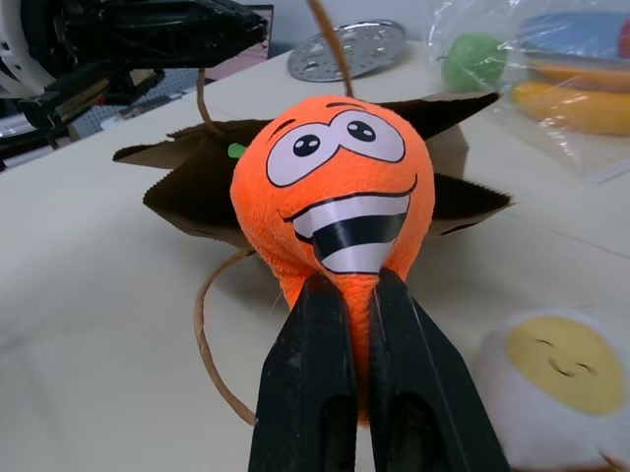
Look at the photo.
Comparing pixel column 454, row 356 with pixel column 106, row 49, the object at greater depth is pixel column 106, row 49.
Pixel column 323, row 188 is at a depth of 8.7 centimetres.
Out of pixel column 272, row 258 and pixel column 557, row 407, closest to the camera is pixel column 272, row 258.
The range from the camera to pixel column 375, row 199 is 8.5 centimetres.
